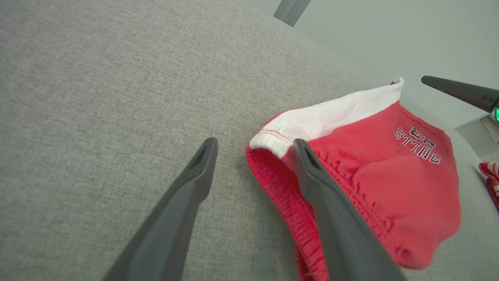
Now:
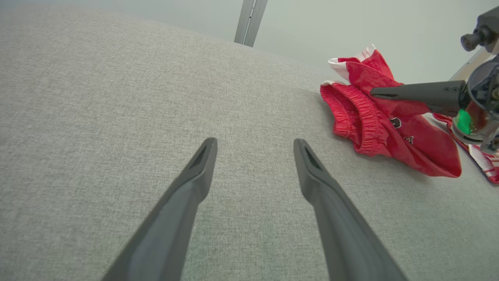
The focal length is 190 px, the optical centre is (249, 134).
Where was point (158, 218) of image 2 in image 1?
on the gripper
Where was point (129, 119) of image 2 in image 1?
[150, 159]
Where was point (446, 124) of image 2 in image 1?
[488, 178]
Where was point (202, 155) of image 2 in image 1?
on the gripper
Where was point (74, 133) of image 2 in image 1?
[63, 182]
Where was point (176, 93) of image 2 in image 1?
[218, 114]
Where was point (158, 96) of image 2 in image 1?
[195, 117]
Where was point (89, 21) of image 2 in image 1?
out of view
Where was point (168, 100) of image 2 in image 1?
[208, 127]
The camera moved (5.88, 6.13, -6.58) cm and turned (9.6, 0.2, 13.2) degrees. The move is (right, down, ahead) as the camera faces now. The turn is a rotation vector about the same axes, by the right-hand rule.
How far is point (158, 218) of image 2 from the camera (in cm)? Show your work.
Same point in image 1: it moves with the camera, so can't triangulate
Depth by eye ≈ 6.0 cm
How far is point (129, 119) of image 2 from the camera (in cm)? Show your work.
Same point in image 1: (150, 159)
Lens distortion: small
Corrected for the turn = (150, 159) rotated by (-9.6, -0.2, -13.2) degrees = (157, 216)
Disparity in y = 216 - 119 = 97 px
Pixels from centre = 216 - 134 = 82 px
Depth = (focal length · move down - pixels from centre · move ahead) / disparity = (190 · 6.13 - 82 · (-6.58)) / 97 = (1164.7 - (-539.56)) / 97 = 1704.26 / 97 = 17.6 cm
